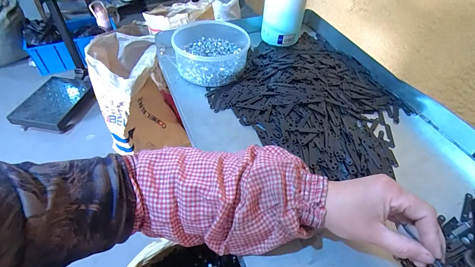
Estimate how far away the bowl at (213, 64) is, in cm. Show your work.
Opposite edges: (171, 43), (250, 43)
Physical span ≈ 16.6 cm
Apparent span = 250 - 171 = 79 px
Focal length ≈ 270 px
Depth = focal length · physical span / apparent span = 270 · 16.6 / 79 = 56.7 cm
